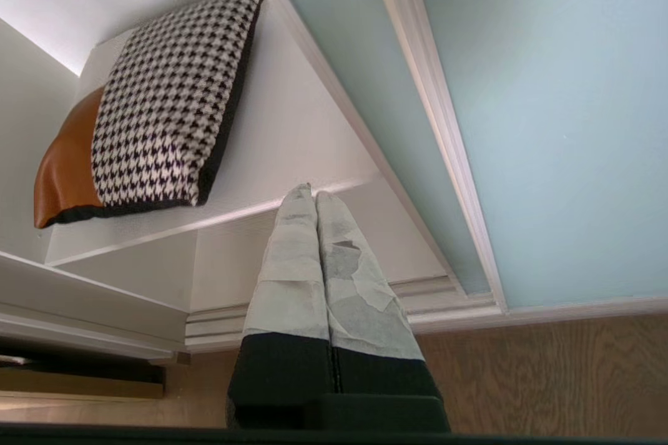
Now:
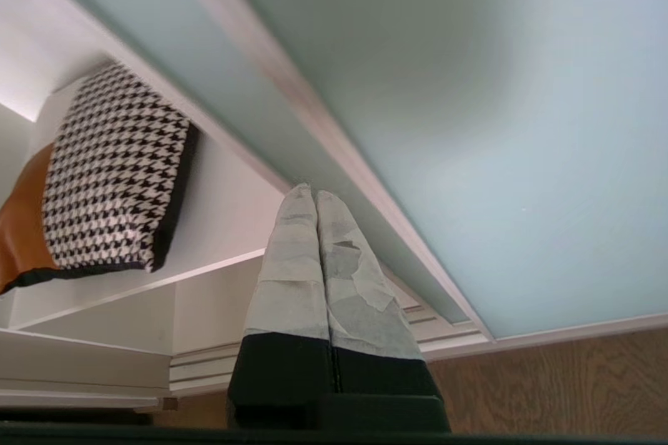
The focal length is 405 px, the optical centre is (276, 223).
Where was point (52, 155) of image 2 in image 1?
[102, 98]
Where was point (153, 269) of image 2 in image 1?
[198, 203]
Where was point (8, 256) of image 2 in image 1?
[53, 192]
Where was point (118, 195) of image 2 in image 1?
[168, 134]
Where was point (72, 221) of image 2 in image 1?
[120, 158]
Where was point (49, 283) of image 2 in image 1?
[87, 222]
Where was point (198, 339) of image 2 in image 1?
[215, 298]
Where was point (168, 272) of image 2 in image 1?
[206, 212]
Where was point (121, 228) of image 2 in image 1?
[168, 165]
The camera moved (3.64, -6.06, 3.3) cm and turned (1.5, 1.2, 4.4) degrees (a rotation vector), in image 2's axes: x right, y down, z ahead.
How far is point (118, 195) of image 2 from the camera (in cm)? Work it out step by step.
Match in image 1: (168, 134)
Lens distortion: small
With the camera's turn undone = (168, 134) rotated by (-1.5, -1.2, -4.4) degrees = (153, 153)
Parallax in y = 153 - 195 = -42 px
Pixels from centre = 153 - 223 = -70 px
Depth = (focal length × move down - pixels from centre × move ahead) / parallax = (405 × (-6.06) - (-70) × 3.3) / (-42) = (-2454.3 - (-231)) / (-42) = -2223.3 / (-42) = 52.9 cm
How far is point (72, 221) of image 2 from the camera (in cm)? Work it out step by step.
Match in image 1: (120, 158)
Lens distortion: small
With the camera's turn undone = (120, 158) rotated by (-1.5, -1.2, -4.4) degrees = (107, 181)
Parallax in y = 181 - 221 = -40 px
Pixels from centre = 181 - 223 = -42 px
Depth = (focal length × move down - pixels from centre × move ahead) / parallax = (405 × (-6.06) - (-42) × 3.3) / (-40) = (-2454.3 - (-138.6)) / (-40) = -2315.7 / (-40) = 57.9 cm
